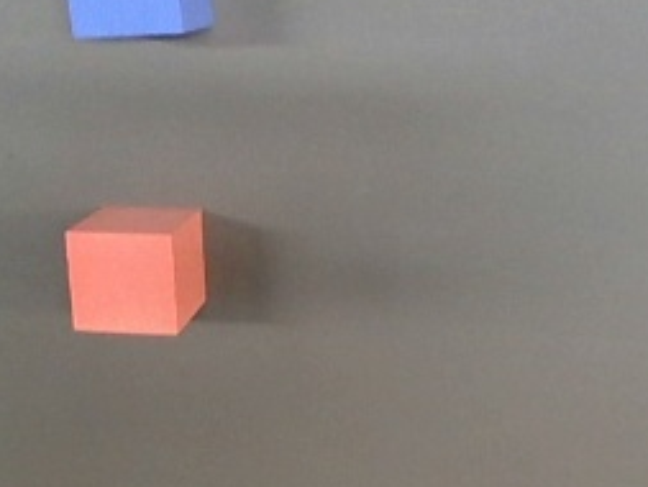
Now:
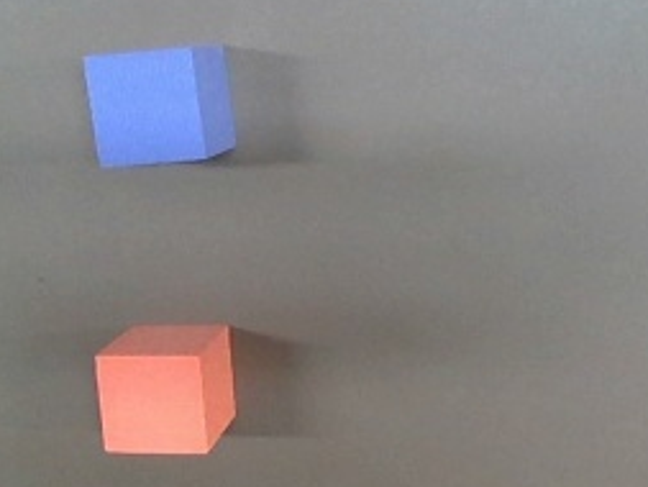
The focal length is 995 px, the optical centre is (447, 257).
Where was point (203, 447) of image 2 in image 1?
[174, 328]
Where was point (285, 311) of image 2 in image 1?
[259, 196]
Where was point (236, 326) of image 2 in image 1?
[209, 209]
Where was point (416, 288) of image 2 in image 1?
[392, 178]
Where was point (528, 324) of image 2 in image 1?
[503, 218]
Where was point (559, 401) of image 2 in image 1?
[530, 296]
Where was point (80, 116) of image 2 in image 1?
out of view
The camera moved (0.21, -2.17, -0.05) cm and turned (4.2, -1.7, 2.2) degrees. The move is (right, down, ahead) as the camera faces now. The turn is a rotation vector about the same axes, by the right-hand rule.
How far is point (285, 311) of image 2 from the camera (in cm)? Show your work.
Match in image 1: (259, 196)
Lens distortion: small
With the camera's turn undone = (259, 196) rotated by (-4.2, 1.7, -2.2) degrees = (289, 276)
Parallax in y = 276 - 311 = -35 px
Pixels from centre = 276 - 257 = 19 px
Depth = (focal length * move down - pixels from centre * move ahead) / parallax = (995 * (-2.17) - 19 * (-0.05)) / (-35) = (-2159.15 - (-0.95)) / (-35) = -2158.2 / (-35) = 61.7 cm
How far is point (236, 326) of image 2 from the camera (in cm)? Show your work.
Match in image 1: (209, 209)
Lens distortion: small
With the camera's turn undone = (209, 209) rotated by (-4.2, 1.7, -2.2) degrees = (240, 291)
Parallax in y = 291 - 326 = -35 px
Pixels from centre = 291 - 257 = 34 px
Depth = (focal length * move down - pixels from centre * move ahead) / parallax = (995 * (-2.17) - 34 * (-0.05)) / (-35) = (-2159.15 - (-1.7)) / (-35) = -2157.45 / (-35) = 61.6 cm
